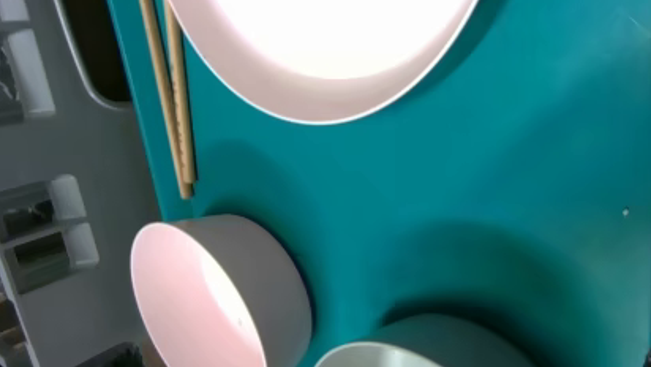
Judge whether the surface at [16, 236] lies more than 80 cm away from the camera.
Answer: no
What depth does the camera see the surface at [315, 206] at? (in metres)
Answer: 0.267
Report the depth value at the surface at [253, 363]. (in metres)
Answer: 0.323
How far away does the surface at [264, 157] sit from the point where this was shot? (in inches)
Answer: 11.2
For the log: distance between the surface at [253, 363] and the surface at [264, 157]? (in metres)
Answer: 0.131
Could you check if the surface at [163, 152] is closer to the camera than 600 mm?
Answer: yes
